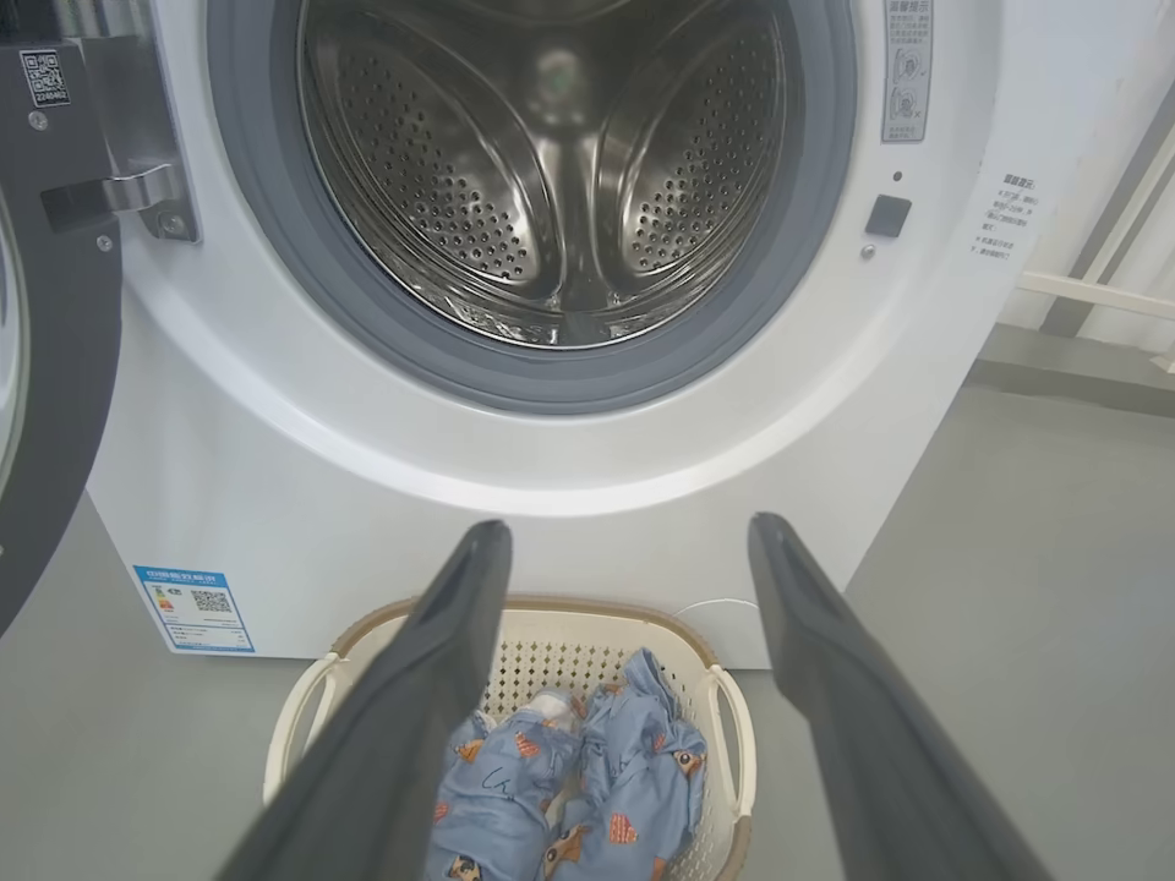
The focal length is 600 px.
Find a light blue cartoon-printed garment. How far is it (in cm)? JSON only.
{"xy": [632, 815], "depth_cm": 40.8}
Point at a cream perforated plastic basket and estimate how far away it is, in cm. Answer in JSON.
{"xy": [573, 640], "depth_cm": 50.1}
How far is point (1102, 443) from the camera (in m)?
1.213
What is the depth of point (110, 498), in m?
0.399
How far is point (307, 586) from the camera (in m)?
0.462
